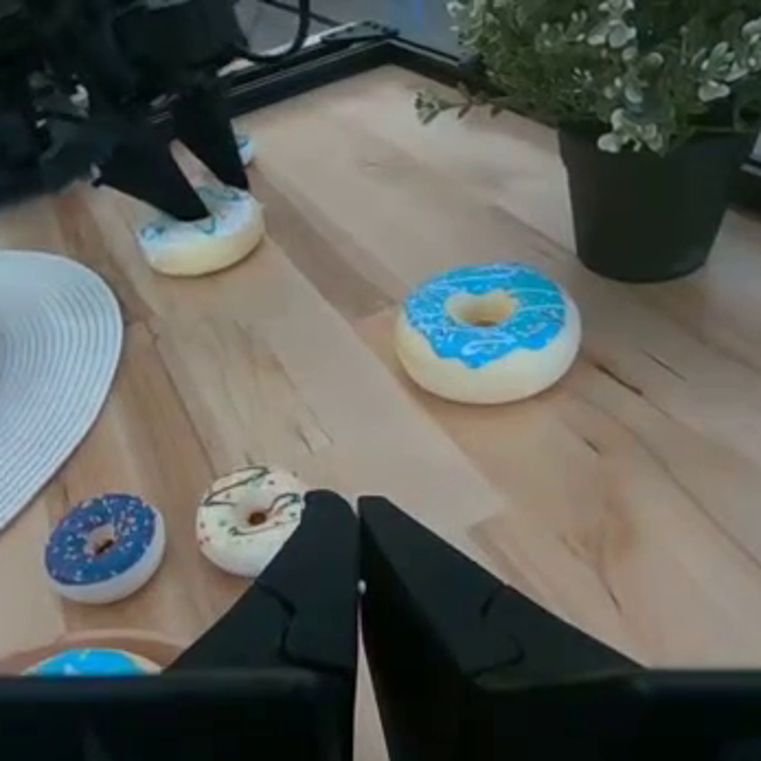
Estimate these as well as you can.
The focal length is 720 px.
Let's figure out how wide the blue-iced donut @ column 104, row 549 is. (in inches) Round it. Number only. 2
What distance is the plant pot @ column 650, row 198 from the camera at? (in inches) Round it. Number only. 13
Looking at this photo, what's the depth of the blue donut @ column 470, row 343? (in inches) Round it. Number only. 12
